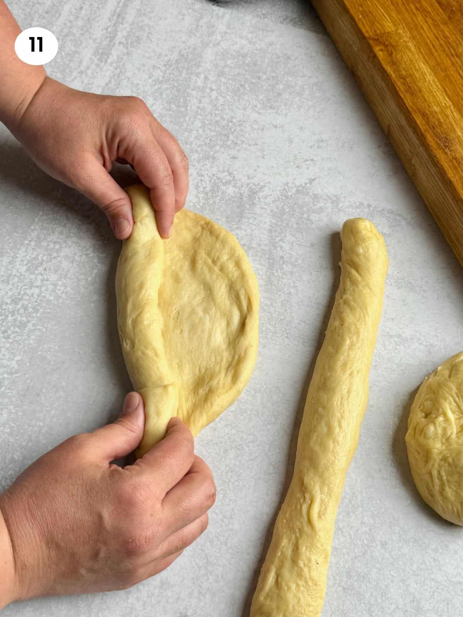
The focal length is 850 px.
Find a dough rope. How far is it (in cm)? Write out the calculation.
Position in the image: (184, 318)
Endpoints: (145, 187), (193, 433)
Size in pixels = √((193 - 145)² + (433 - 187)²) = 251 px
Real size ≈ 16.5 cm
Distance from the camera = focal length × real size / size in pixels = 850 × 16.5 / 251 = 55.9 cm
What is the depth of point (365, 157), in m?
0.64
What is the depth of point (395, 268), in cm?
60.6
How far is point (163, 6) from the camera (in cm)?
66.9
